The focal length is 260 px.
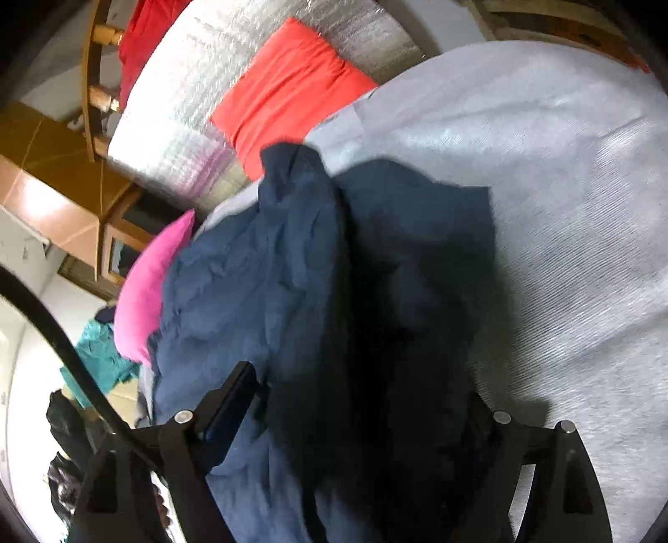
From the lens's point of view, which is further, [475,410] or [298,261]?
[298,261]

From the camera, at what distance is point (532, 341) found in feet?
0.284

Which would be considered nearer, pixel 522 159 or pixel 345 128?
pixel 522 159

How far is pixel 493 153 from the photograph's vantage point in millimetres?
132

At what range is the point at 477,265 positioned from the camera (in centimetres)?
11.0

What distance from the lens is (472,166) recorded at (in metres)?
0.141

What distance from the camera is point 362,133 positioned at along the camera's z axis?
0.916 ft

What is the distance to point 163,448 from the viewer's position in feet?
0.170

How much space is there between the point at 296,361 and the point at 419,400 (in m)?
0.049

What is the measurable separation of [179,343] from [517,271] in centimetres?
22.8

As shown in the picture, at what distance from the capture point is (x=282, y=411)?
0.087 metres

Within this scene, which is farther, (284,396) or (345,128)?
(345,128)

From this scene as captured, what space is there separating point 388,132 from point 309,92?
1.193 ft

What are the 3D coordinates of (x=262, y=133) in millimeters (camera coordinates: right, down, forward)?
(-180, -382, 505)

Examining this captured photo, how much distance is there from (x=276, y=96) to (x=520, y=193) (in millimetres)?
584

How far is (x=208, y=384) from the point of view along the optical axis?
5.32 inches

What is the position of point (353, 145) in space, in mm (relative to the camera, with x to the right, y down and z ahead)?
(17, -160, 246)

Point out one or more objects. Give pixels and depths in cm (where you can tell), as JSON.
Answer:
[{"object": "teal garment", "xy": [100, 355]}, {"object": "jacket", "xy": [234, 301], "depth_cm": 15.5}]
